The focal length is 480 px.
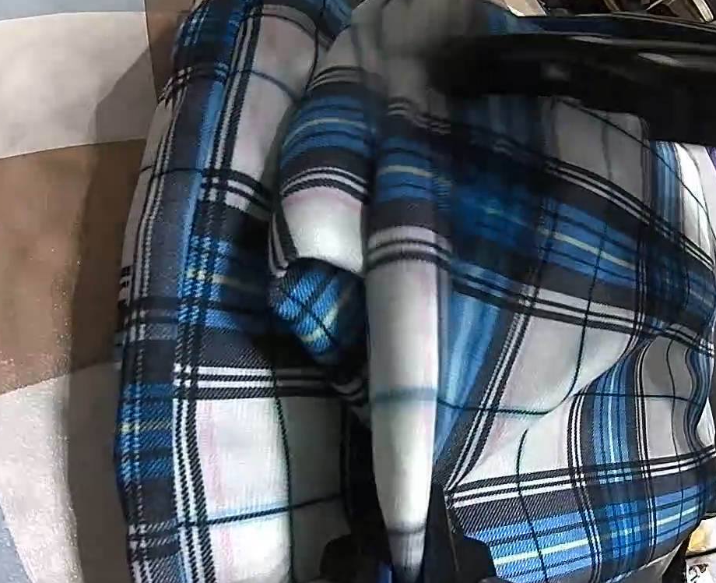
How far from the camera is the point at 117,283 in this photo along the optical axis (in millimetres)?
102

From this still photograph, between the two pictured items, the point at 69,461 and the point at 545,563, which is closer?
the point at 69,461

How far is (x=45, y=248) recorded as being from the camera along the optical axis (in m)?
0.09

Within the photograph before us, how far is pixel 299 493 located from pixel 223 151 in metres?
0.07

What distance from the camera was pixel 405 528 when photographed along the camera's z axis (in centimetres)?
8.3

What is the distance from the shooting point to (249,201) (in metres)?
0.10

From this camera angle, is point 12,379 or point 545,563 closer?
point 12,379

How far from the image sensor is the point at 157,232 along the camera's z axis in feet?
0.29

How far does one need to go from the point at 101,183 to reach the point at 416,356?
87 millimetres

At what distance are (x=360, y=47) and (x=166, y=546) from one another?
0.384ft

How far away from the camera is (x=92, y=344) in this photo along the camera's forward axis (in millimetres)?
94

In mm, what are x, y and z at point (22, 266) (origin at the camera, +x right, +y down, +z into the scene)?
(-74, -9, 88)

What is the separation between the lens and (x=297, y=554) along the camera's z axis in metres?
0.09

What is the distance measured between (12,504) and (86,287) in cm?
4.9

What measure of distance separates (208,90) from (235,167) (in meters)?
0.02

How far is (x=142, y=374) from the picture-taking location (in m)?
0.08

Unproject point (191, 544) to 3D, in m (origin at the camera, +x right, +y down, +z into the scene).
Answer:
(-0.034, 0.047, 0.080)

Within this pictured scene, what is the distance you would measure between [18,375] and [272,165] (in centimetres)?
7.0

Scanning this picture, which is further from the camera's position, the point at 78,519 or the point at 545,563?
the point at 545,563

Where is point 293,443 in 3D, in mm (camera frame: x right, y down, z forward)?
(-14, 32, 98)

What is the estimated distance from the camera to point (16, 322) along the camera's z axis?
8.4 centimetres
